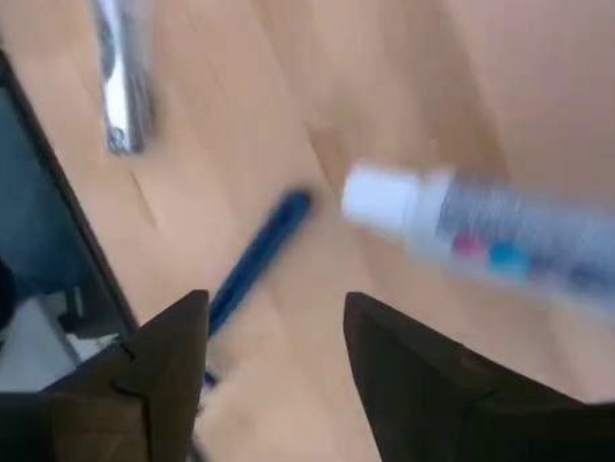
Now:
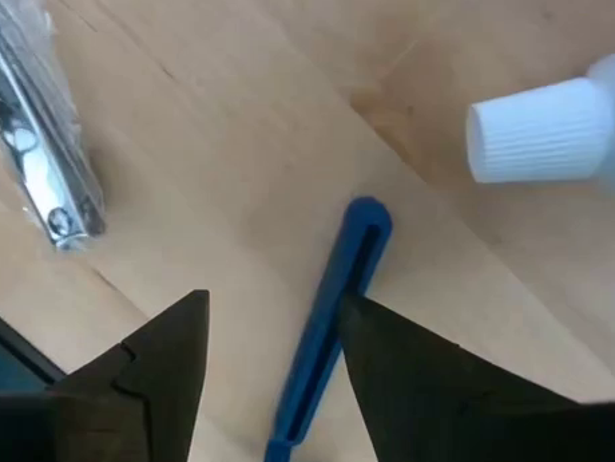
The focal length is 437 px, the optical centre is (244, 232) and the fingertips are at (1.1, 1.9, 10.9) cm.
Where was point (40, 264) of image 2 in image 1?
[100, 157]
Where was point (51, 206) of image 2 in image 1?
[114, 124]
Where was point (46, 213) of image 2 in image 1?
[111, 127]
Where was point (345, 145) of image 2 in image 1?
[295, 151]
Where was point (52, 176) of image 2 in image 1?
[121, 104]
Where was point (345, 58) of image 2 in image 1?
[309, 100]
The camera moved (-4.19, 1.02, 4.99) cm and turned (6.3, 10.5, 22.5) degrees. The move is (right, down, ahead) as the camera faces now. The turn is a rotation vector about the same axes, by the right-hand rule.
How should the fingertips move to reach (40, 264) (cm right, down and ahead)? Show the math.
Same point in image 1: (100, 157)
Lens distortion: small
Corrected for the turn = (100, 157) rotated by (-6.3, -10.5, -22.5) degrees = (-3, 282)
Shift in x = -3 − 40 = -43 px
Pixels from centre = -3 − 244 = -247 px
Depth = (focal length × move right − pixels from centre × move ahead) / shift = (437 × (-4.19) − (-247) × 4.99) / (-43) = (-1831.03 − (-1232.53)) / (-43) = -598.5 / (-43) = 13.9 cm
Right of the camera = (x − centre x) × depth / focal length = (40 − 244) × 13.9 / 437 = -6.5 cm
Down from the camera = (y − centre y) × depth / focal length = (264 − 232) × 13.9 / 437 = 1.0 cm
From the fingertips = (right, down, depth) − fingertips = (-6.5, 1.0, 13.9) − (1.1, 1.9, 10.9) = (-7.6, -0.9, 3.0) cm
Would the fingertips close on that exact spot? no
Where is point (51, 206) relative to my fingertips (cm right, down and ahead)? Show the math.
Same point in image 1: (114, 124)
Lens distortion: small
Corrected for the turn = (114, 124) rotated by (-6.3, -10.5, -22.5) degrees = (0, 244)
Shift in x = 0 − 51 = -51 px
Pixels from centre = 0 − 244 = -244 px
Depth = (focal length × move right − pixels from centre × move ahead) / shift = (437 × (-4.19) − (-244) × 4.99) / (-51) = (-1831.03 − (-1217.56)) / (-51) = -613.47 / (-51) = 12.0 cm
Right of the camera = (x − centre x) × depth / focal length = (51 − 244) × 12.0 / 437 = -5.3 cm
Down from the camera = (y − centre y) × depth / focal length = (206 − 232) × 12.0 / 437 = -0.7 cm
From the fingertips = (right, down, depth) − fingertips = (-5.3, -0.7, 12.0) − (1.1, 1.9, 10.9) = (-6.4, -2.6, 1.1) cm
Would the fingertips close on that exact spot? no
